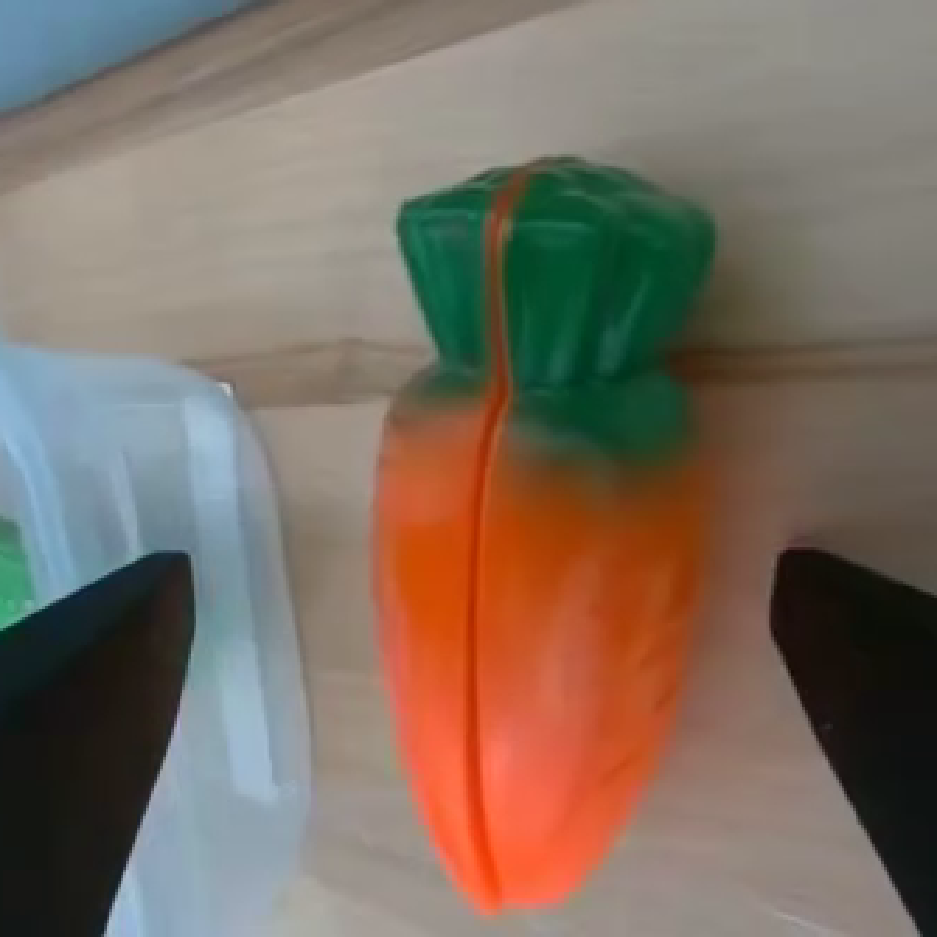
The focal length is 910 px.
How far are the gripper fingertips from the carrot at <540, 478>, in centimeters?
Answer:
2.9cm
